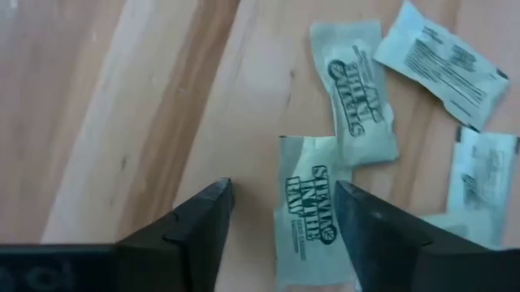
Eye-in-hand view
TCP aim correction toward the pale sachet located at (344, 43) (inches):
right by 0.9, then up by 2.3
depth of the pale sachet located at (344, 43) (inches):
4.3
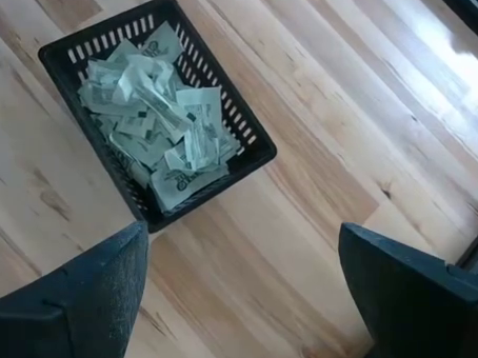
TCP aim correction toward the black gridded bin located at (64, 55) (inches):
left by 4.8, then up by 2.0
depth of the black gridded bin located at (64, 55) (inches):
9.9
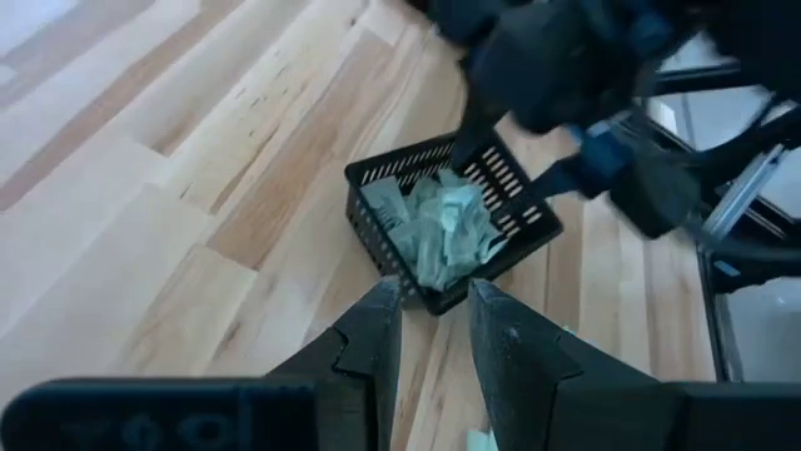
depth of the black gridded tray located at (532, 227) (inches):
12.1
